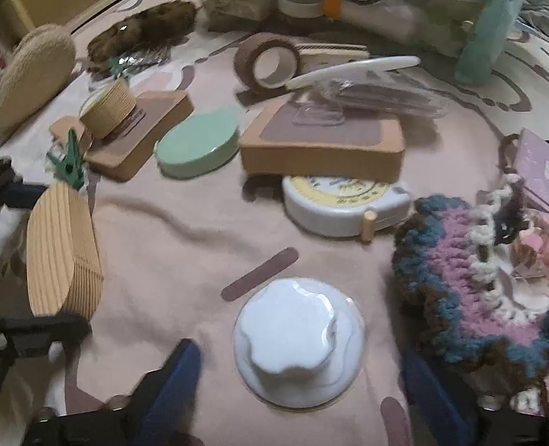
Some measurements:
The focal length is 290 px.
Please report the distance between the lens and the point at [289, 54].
16.4 centimetres
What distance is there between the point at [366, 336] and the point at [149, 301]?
9.5 centimetres
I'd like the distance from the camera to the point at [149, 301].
12.0 centimetres
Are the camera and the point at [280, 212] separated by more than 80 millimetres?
yep
